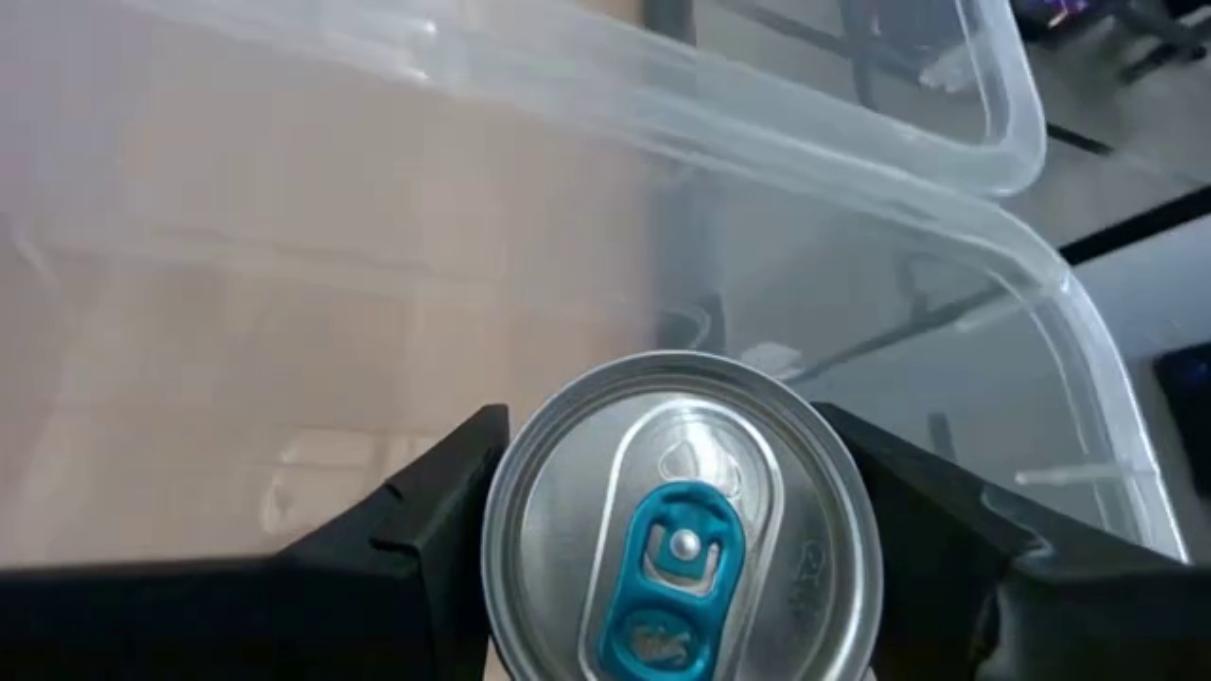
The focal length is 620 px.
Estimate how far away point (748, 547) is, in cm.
8.6
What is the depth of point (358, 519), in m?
0.069
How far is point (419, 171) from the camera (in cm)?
24.5
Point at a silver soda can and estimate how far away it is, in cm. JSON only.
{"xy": [684, 566], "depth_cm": 8.4}
